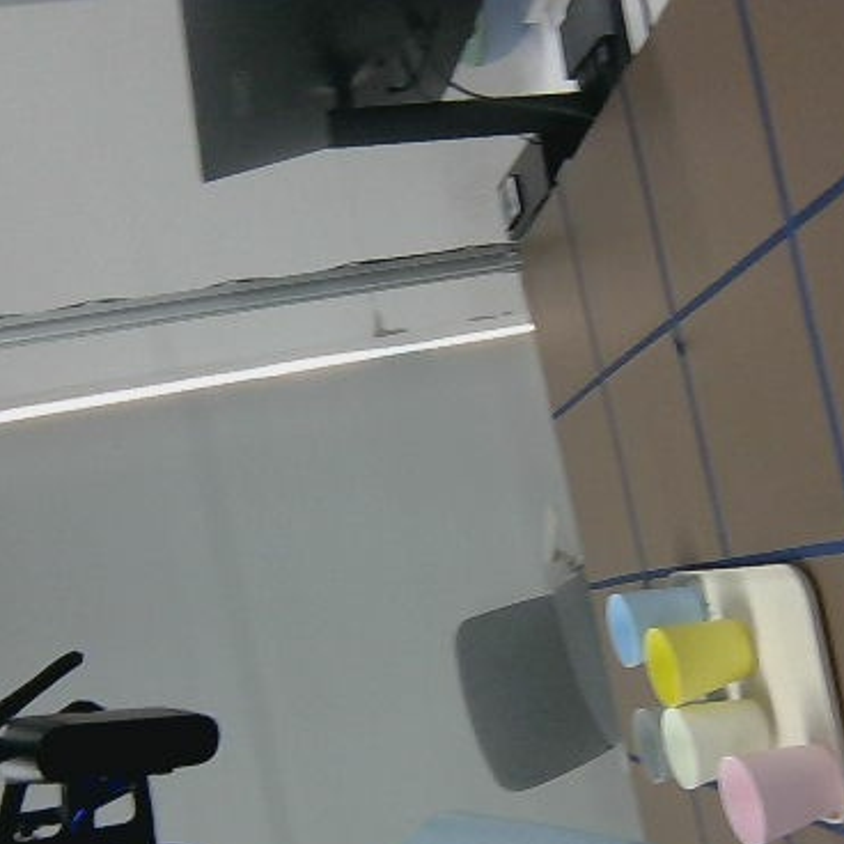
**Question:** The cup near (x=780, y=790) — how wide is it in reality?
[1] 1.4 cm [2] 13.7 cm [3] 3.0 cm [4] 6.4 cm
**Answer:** [4] 6.4 cm

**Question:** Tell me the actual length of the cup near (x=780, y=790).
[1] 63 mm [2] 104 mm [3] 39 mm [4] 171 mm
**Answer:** [2] 104 mm

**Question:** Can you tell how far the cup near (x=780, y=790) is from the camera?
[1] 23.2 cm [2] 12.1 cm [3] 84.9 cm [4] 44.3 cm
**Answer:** [3] 84.9 cm

